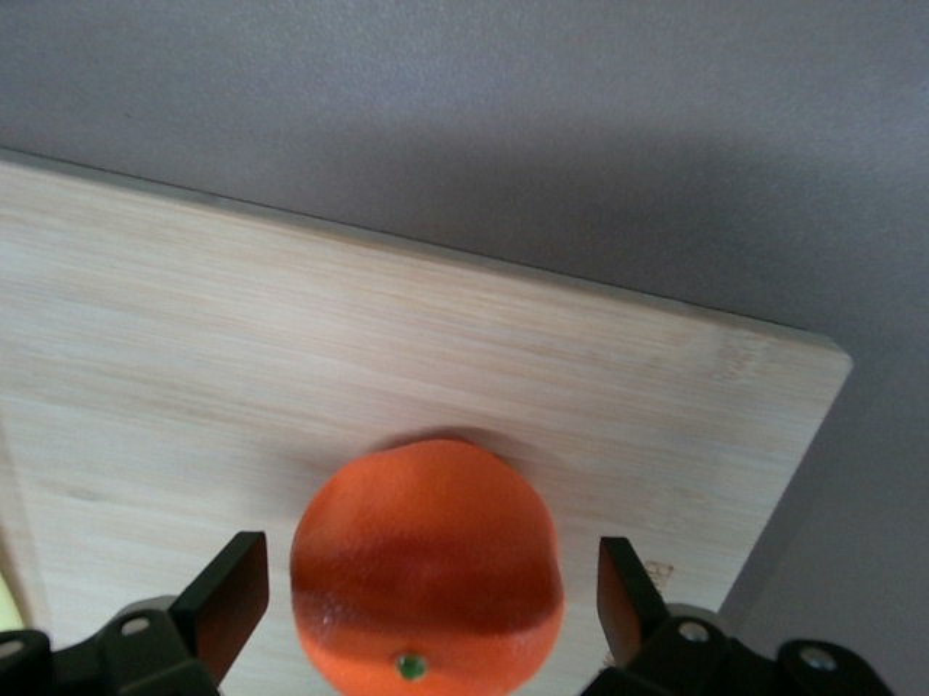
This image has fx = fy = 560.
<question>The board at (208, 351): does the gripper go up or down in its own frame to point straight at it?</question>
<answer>Up</answer>
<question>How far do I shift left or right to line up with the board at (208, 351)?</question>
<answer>2.6 inches to the left</answer>
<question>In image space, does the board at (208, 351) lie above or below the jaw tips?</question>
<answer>Above</answer>
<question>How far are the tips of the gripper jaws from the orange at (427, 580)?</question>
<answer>About 1.4 inches</answer>
